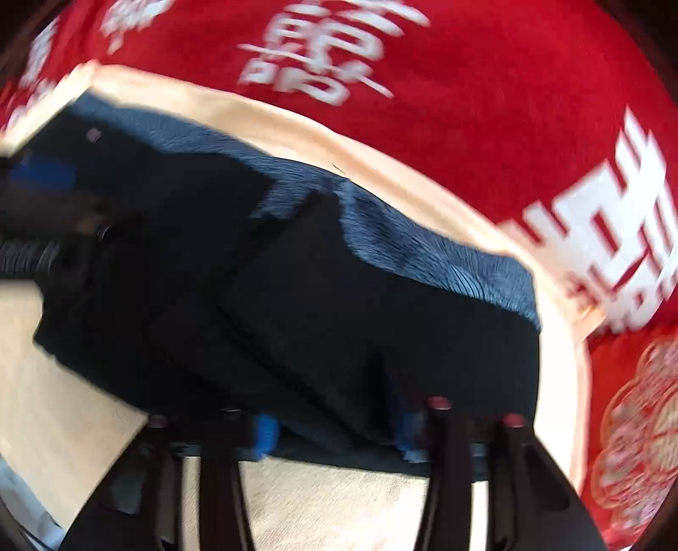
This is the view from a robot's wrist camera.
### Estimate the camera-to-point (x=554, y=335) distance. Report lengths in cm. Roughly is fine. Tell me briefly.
24 cm from the camera.

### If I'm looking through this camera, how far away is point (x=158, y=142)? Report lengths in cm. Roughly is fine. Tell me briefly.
Depth: 16 cm.

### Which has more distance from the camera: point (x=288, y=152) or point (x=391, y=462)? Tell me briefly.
Point (x=288, y=152) is the more distant one.

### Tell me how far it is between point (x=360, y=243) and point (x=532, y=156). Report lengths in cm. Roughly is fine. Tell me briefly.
Roughly 19 cm.

